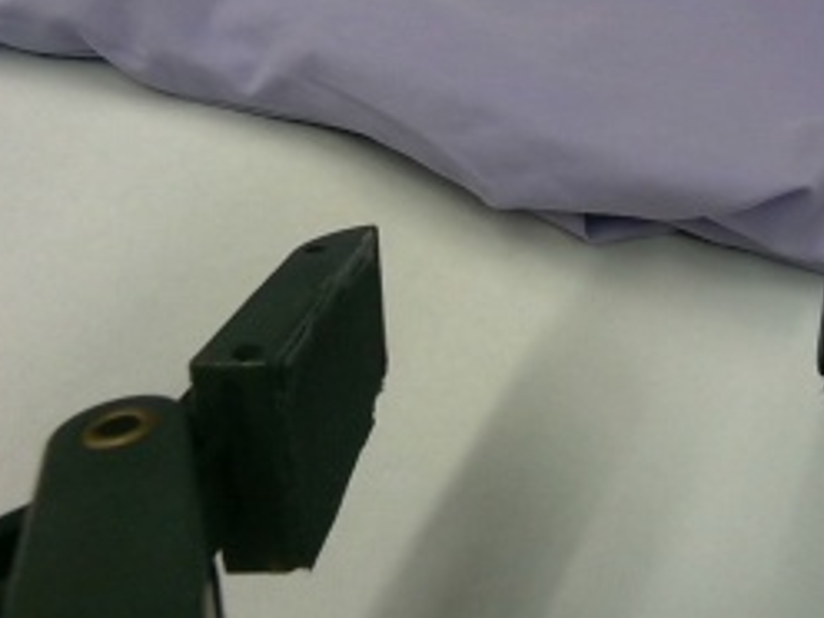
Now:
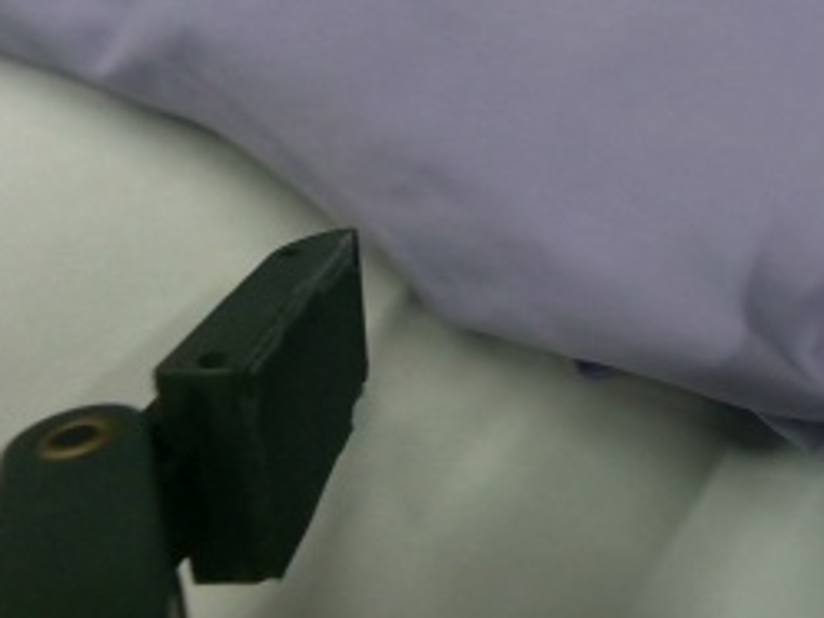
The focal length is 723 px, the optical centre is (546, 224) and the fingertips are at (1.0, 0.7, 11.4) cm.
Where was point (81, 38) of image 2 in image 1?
[235, 72]
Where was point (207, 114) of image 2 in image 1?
[323, 108]
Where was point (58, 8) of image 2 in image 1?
[218, 55]
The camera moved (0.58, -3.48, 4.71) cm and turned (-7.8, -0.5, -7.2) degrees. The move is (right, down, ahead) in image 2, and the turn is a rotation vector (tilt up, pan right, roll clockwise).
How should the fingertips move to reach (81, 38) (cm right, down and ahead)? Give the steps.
In image 1: (235, 72)
Lens distortion: small
Corrected for the turn = (235, 72) rotated by (7.8, 0.5, 7.2) degrees = (258, -73)
Parallax in x = 258 − 81 = 177 px
Pixels from centre = 258 − 546 = -288 px
Depth = (focal length × move right − pixels from centre × move ahead) / parallax = (723 × 0.58 − (-288) × 4.71) / 177 = (419.34 − (-1356.48)) / 177 = 1775.82 / 177 = 10.0 cm
Right of the camera = (x − centre x) × depth / focal length = (81 − 546) × 10.0 / 723 = -6.4 cm
Down from the camera = (y − centre y) × depth / focal length = (38 − 224) × 10.0 / 723 = -2.6 cm
Offset = (right, down, depth) − fingertips = (-6.4, -2.6, 10.0) − (1.0, 0.7, 11.4) = (-7.4, -3.3, -1.4) cm
Between the fingers? no
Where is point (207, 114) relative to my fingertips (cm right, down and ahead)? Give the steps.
In image 1: (323, 108)
Lens distortion: small
Corrected for the turn = (323, 108) rotated by (7.8, 0.5, 7.2) degrees = (345, -23)
Parallax in x = 345 − 207 = 138 px
Pixels from centre = 345 − 546 = -201 px
Depth = (focal length × move right − pixels from centre × move ahead) / parallax = (723 × 0.58 − (-201) × 4.71) / 138 = (419.34 − (-946.71)) / 138 = 1366.05 / 138 = 9.9 cm
Right of the camera = (x − centre x) × depth / focal length = (207 − 546) × 9.9 / 723 = -4.6 cm
Down from the camera = (y − centre y) × depth / focal length = (114 − 224) × 9.9 / 723 = -1.5 cm
Offset = (right, down, depth) − fingertips = (-4.6, -1.5, 9.9) − (1.0, 0.7, 11.4) = (-5.6, -2.2, -1.5) cm
Between the fingers? no
